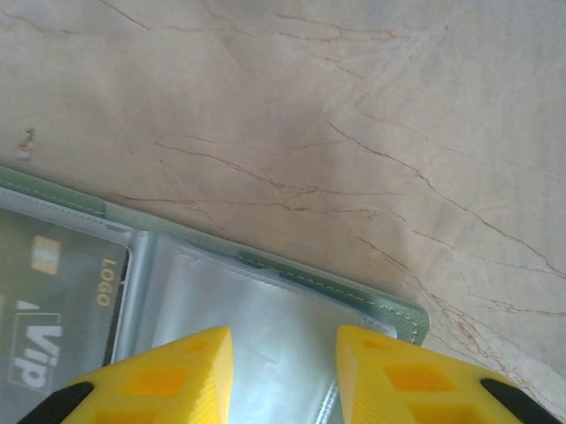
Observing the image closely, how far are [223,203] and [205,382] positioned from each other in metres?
0.052

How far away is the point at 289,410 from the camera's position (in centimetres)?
10.9

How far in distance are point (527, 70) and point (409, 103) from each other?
2.9cm

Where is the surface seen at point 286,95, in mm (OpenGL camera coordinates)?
(1, 32, -96)

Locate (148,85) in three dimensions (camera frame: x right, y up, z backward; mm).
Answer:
(-39, 37, -100)

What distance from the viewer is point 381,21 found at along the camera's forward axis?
90mm

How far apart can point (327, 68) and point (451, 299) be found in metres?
0.074

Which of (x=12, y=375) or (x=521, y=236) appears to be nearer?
(x=521, y=236)

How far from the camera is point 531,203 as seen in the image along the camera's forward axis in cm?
9.5

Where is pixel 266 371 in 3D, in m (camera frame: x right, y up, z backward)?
(-0.005, -0.049, -0.107)

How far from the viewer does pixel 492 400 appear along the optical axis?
2.26 inches

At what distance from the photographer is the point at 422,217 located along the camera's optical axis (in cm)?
9.9

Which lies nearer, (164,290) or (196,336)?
(196,336)

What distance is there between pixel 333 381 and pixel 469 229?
2.35 inches

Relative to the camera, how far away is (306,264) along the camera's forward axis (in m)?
0.105

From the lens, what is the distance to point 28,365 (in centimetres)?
11.6

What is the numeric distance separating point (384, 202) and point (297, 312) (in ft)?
0.134

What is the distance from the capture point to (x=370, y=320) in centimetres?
10.3

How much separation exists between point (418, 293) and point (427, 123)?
0.048 meters

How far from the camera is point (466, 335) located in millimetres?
104

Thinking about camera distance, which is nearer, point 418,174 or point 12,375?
point 418,174
